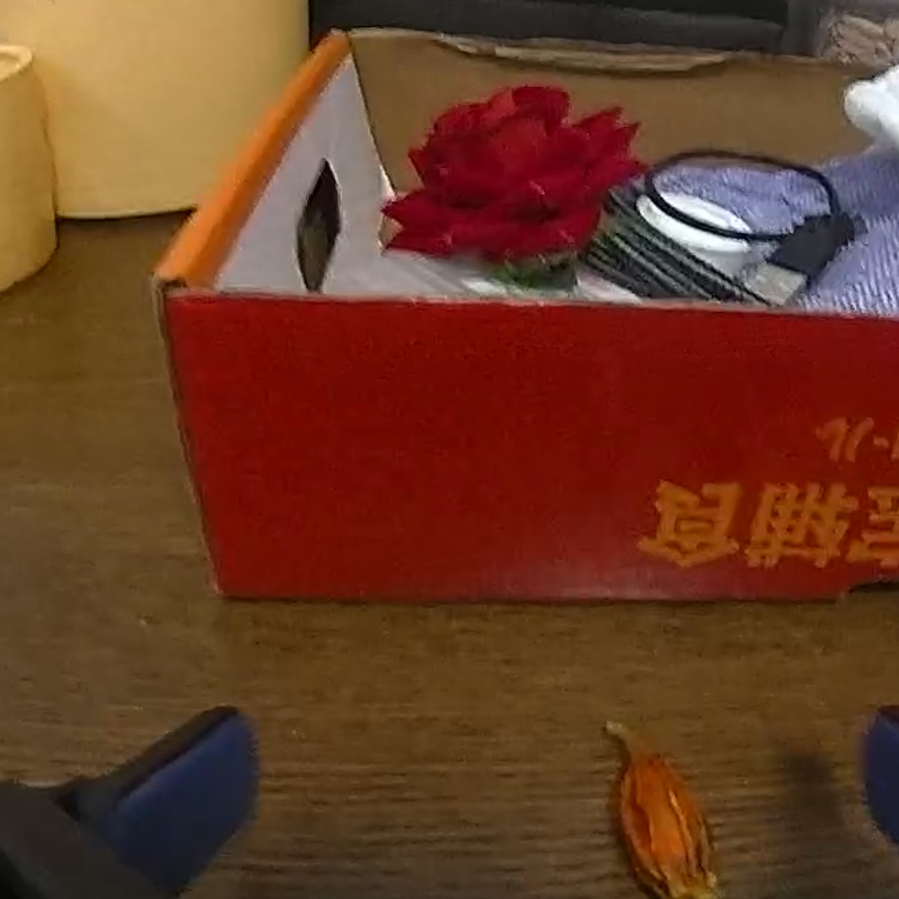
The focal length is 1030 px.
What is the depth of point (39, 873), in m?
0.074
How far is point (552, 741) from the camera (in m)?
0.182
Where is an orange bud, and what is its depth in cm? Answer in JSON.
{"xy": [661, 818], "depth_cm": 15.9}
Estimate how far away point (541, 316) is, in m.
0.167
